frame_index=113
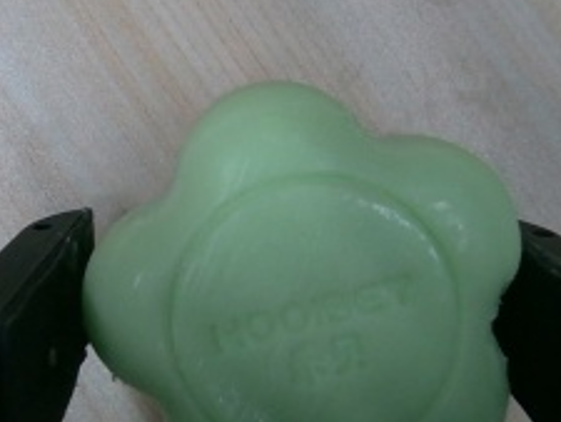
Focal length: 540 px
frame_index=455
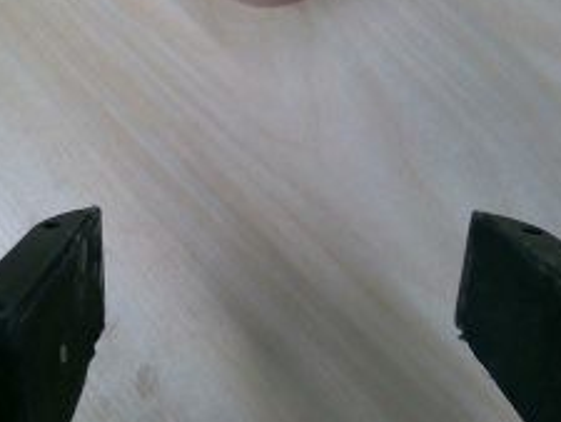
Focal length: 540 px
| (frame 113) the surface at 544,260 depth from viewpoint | 8 cm |
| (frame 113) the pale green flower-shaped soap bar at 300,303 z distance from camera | 6 cm |
